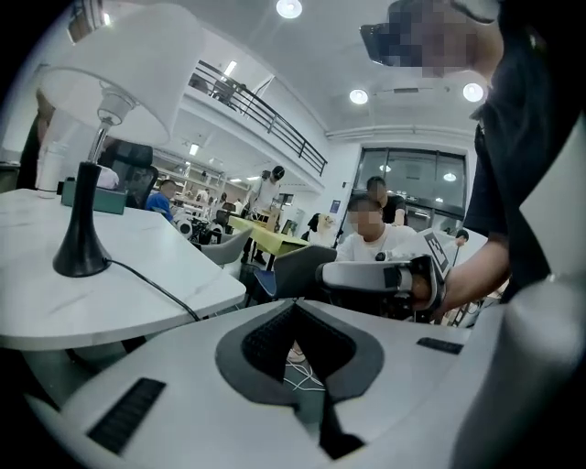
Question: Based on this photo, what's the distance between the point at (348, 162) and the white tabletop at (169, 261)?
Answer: 510 centimetres.

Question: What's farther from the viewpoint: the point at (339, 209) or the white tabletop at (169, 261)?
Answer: The point at (339, 209).

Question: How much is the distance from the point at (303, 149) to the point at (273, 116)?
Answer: 134 centimetres.

